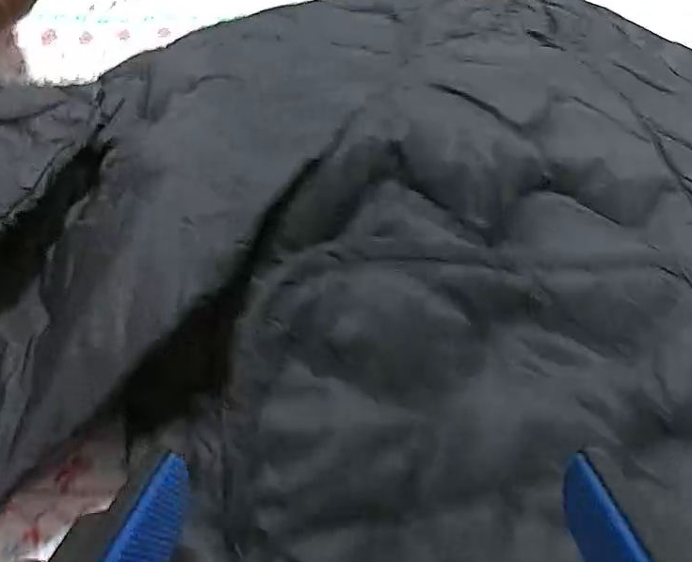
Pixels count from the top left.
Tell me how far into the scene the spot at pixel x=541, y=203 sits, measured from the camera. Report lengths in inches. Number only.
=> 9.5
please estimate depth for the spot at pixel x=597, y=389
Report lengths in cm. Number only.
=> 20.3
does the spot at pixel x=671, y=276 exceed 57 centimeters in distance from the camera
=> no
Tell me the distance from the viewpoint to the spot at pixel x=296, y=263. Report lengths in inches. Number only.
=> 6.6
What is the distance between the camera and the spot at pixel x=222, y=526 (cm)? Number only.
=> 13.9
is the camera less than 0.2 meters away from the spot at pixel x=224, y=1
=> no
